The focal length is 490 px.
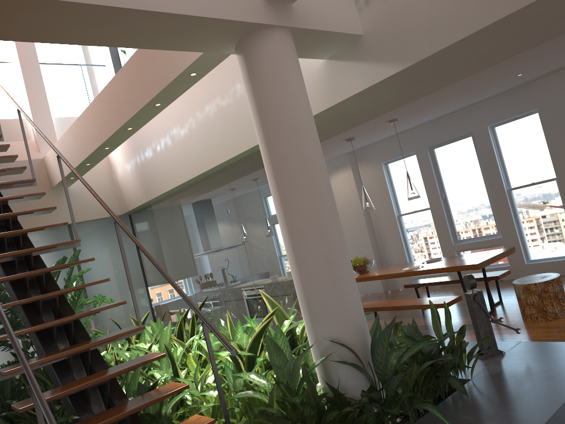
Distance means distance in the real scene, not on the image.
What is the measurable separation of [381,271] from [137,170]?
343cm

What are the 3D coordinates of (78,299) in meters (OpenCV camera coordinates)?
(-1.86, 0.80, 4.45)

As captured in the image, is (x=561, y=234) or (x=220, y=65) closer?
(x=220, y=65)

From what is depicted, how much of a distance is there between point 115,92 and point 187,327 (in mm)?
2423

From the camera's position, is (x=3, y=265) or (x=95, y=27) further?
(x=3, y=265)

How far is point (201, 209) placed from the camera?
5055 millimetres

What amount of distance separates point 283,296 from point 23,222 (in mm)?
3281

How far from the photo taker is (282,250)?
4171mm

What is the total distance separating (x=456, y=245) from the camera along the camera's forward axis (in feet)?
26.4

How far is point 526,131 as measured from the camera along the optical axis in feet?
23.1

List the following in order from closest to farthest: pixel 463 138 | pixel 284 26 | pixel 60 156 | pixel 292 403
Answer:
pixel 292 403 < pixel 284 26 < pixel 60 156 < pixel 463 138

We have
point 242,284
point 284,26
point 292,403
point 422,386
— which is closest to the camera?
point 292,403

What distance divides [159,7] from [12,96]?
5.99 m

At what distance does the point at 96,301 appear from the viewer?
472cm

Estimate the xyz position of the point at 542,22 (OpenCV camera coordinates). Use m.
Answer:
(1.39, -1.01, 2.61)

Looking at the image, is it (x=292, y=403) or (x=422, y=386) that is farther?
(x=422, y=386)

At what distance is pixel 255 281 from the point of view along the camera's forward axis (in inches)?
179

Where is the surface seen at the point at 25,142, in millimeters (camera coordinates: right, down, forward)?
(-2268, -616, 4320)

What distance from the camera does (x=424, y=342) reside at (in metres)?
2.54

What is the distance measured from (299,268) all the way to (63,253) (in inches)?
168

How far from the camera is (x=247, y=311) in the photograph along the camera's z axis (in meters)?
4.71

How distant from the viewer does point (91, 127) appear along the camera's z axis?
4528 millimetres

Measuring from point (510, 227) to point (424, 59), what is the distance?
17.7ft
